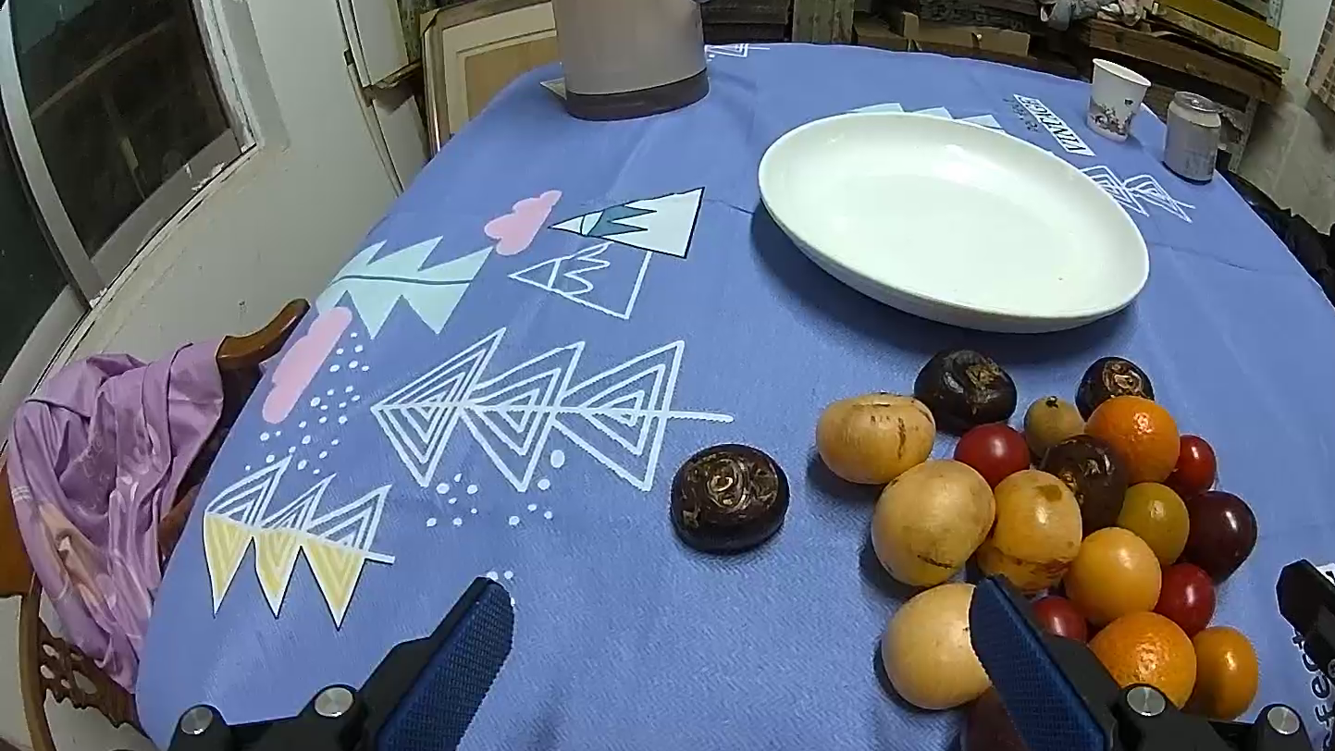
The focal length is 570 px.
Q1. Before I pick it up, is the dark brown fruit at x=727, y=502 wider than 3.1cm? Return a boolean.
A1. true

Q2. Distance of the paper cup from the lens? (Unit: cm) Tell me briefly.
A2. Maybe 44.7cm.

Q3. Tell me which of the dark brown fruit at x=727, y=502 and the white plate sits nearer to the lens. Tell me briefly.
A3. The dark brown fruit.

